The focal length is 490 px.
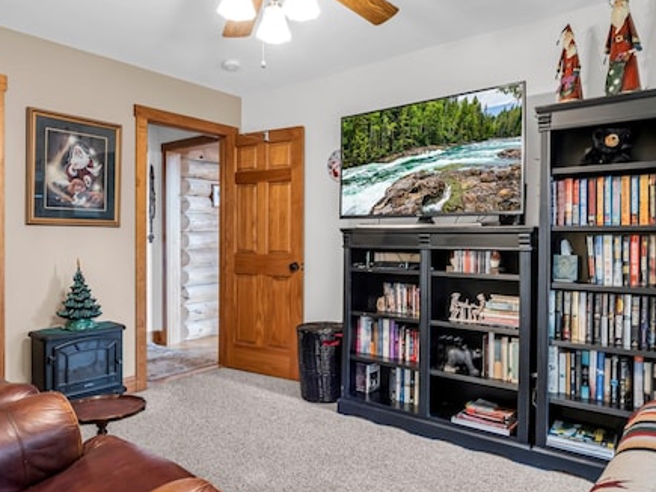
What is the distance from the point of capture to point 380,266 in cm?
336

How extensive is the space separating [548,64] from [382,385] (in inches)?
93.9

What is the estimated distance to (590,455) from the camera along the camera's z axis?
8.34 ft

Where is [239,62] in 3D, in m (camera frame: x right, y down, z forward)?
(-0.69, -1.42, 3.81)

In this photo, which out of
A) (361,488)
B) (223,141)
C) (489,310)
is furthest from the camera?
(223,141)

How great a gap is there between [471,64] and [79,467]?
318 cm

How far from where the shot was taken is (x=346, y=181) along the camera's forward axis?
386 cm

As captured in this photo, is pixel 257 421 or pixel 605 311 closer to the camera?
pixel 605 311

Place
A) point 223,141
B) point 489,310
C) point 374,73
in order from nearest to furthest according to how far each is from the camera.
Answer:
point 489,310
point 374,73
point 223,141

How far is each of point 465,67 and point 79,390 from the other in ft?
11.2

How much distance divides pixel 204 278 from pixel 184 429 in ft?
10.0

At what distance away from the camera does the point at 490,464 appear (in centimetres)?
269

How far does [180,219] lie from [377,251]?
3.10 meters

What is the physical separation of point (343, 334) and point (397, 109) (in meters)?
1.64

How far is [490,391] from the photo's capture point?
127 inches

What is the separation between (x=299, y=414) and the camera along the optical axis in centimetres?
344

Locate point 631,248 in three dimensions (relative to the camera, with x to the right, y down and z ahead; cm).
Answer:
(152, 1, 251)

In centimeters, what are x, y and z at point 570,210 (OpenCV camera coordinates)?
(129, -19, 266)

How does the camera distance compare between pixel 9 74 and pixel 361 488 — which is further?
pixel 9 74

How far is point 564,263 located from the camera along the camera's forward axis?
106 inches

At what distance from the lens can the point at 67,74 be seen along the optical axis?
3.50 metres

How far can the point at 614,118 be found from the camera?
245 centimetres

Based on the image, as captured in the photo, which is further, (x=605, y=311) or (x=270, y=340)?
(x=270, y=340)
